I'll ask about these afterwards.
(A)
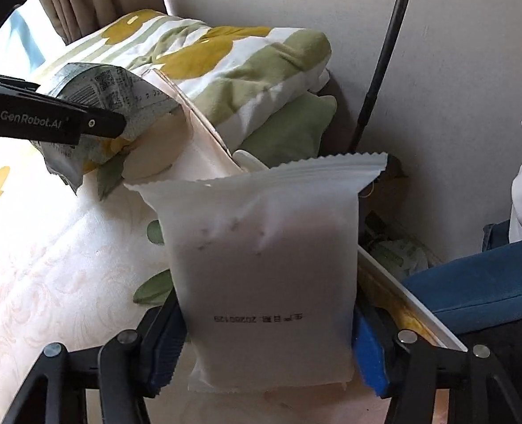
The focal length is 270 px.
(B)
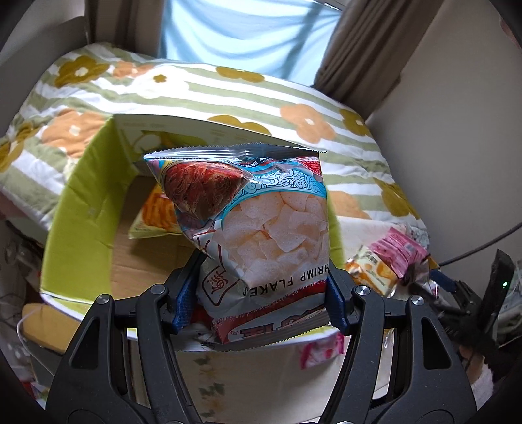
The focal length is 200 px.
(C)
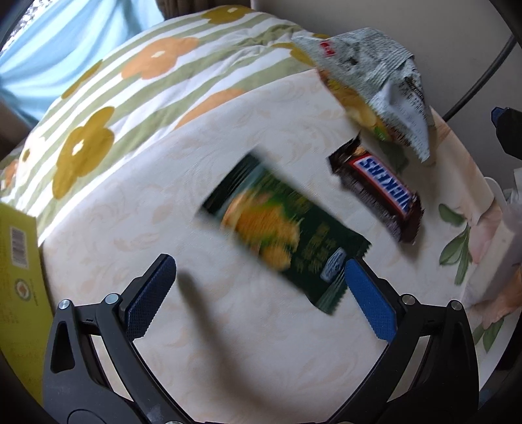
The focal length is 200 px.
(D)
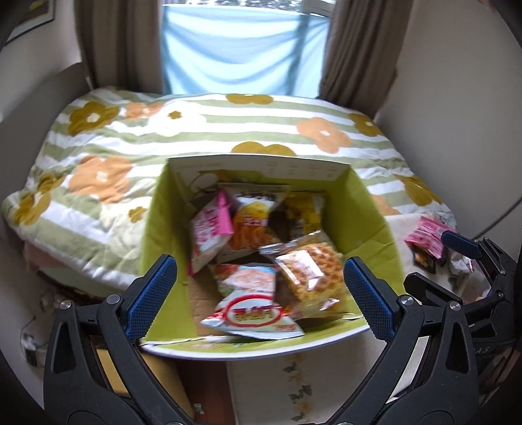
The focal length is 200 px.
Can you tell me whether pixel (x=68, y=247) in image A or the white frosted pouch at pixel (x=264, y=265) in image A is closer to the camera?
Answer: the white frosted pouch at pixel (x=264, y=265) in image A
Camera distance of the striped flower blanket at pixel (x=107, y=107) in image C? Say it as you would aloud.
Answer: seventeen inches
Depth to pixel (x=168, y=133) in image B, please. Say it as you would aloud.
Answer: ten inches
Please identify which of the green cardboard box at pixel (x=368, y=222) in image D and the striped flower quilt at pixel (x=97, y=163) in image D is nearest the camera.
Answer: the green cardboard box
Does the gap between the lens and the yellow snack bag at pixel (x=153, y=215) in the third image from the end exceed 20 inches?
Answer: nope
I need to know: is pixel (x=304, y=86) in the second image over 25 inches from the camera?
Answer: yep
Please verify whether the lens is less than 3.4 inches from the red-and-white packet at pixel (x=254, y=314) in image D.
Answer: nope
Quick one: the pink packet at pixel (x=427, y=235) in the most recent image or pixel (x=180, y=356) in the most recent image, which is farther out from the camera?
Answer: the pink packet at pixel (x=427, y=235) in the most recent image
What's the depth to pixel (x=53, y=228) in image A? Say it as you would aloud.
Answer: seven inches
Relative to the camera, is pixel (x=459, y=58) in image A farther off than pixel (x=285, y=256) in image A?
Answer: yep
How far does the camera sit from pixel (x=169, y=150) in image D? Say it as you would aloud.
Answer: twenty-eight inches
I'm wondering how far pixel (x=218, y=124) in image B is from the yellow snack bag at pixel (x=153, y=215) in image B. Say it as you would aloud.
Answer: six inches
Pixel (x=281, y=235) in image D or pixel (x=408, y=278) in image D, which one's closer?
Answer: pixel (x=408, y=278) in image D
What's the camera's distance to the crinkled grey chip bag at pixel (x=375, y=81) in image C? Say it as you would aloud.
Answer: four inches
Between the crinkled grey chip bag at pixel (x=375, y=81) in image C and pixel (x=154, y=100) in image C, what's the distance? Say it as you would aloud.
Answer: twenty inches
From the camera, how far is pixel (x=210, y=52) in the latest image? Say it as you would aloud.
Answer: forty-one inches
